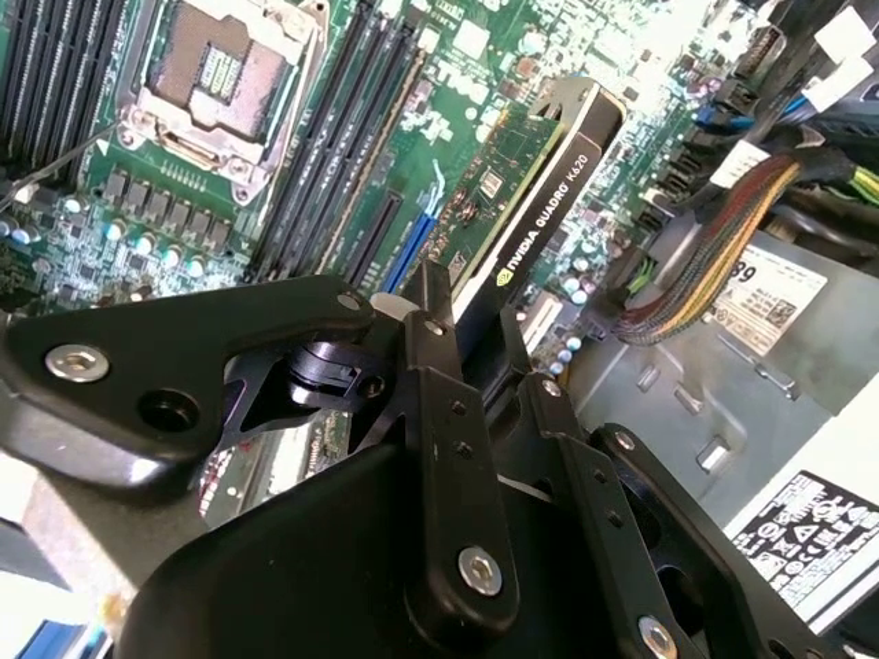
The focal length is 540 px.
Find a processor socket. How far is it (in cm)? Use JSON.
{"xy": [230, 67], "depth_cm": 24.4}
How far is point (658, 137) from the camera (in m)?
0.27
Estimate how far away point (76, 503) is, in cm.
6.0
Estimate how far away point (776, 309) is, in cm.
21.5
